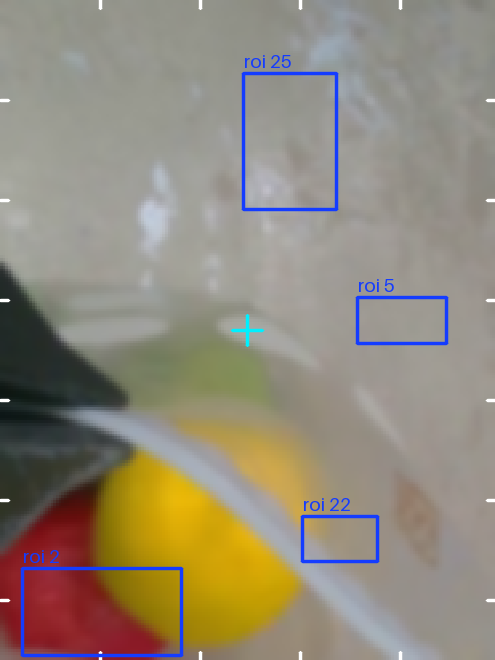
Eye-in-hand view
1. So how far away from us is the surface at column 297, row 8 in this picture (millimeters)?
408
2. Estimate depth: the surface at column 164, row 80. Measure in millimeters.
387
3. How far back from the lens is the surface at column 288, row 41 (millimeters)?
404
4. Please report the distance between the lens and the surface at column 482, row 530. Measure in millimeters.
389
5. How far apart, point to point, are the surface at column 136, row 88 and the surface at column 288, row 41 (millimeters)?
74
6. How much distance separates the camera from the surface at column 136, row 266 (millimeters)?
371
